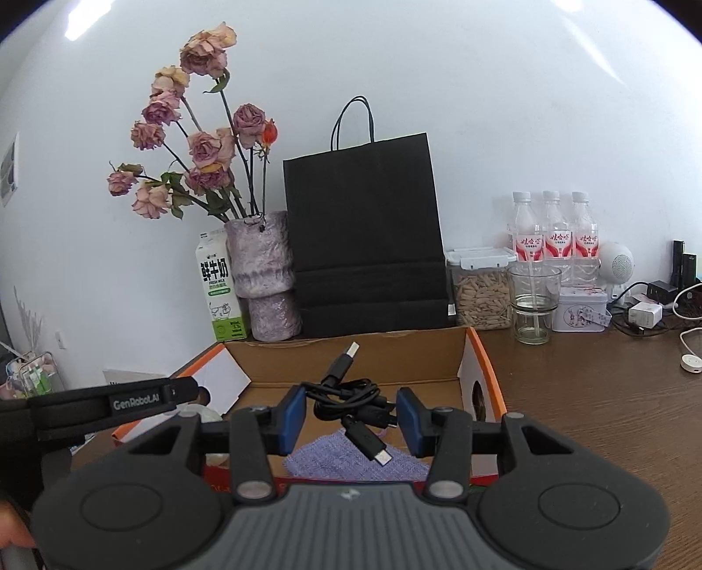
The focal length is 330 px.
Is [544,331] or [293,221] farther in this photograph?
[293,221]

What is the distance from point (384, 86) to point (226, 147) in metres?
0.326

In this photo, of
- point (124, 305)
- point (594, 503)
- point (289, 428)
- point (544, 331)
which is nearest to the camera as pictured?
point (594, 503)

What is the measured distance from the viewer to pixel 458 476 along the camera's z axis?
60 mm

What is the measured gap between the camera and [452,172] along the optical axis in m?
0.551

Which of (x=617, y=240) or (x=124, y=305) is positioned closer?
(x=617, y=240)

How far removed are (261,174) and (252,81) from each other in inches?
9.99

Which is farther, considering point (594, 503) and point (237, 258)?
point (237, 258)

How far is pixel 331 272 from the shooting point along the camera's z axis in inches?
21.82

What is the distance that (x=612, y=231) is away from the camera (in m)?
0.493

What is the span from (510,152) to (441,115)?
0.490 ft

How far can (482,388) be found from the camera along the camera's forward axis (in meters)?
0.273

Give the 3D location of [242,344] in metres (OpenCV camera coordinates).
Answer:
(-0.151, 0.039, 0.434)

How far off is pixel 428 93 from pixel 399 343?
48.3cm

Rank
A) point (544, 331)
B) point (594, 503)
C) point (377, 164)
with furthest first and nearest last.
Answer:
point (377, 164) → point (544, 331) → point (594, 503)

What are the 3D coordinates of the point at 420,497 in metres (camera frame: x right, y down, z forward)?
(0.013, 0.034, 0.054)

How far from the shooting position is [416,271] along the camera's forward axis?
20.14 inches

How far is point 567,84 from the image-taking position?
0.419m

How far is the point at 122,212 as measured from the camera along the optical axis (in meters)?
0.763

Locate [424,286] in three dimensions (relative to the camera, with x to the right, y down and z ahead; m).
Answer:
(0.117, -0.049, 0.515)

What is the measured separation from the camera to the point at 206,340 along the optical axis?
2.691 feet

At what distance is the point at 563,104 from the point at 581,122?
0.050m

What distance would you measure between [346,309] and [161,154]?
2.139 feet
